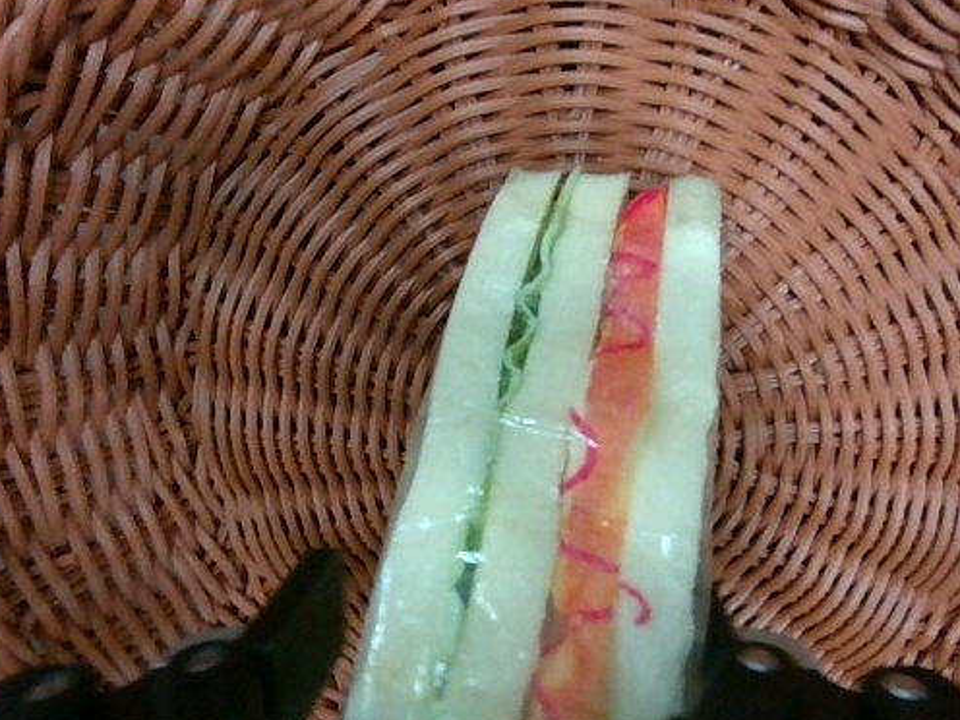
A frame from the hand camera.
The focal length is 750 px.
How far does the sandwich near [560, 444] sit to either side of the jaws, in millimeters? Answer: 11 mm right, approximately.
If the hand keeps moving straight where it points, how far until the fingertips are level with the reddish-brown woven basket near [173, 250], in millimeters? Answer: 39 mm more.
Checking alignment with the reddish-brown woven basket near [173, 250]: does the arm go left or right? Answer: Left, judging by the image.
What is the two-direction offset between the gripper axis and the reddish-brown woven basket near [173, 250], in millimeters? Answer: It's 87 mm left and 69 mm up in the gripper's frame.
